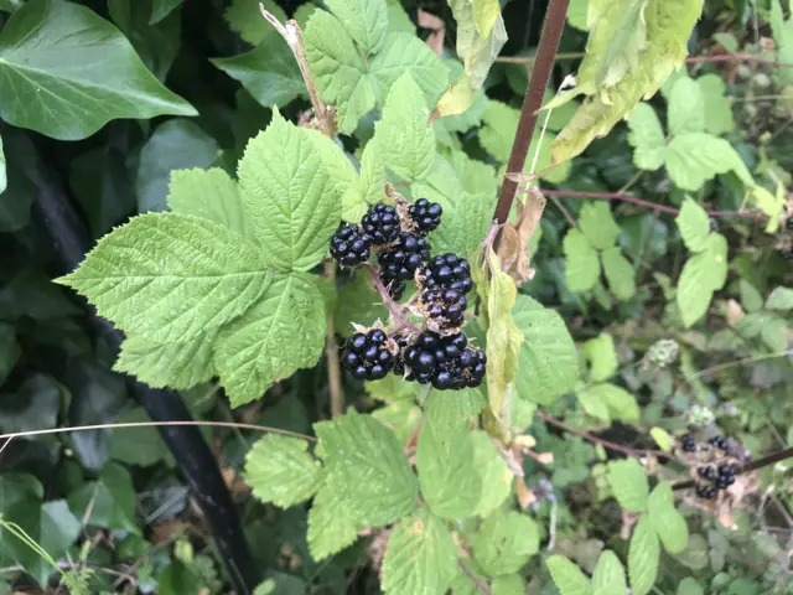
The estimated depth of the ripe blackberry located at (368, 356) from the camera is 20.1cm.
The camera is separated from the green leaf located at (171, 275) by 20.3cm.
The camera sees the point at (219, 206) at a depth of 25.3cm.
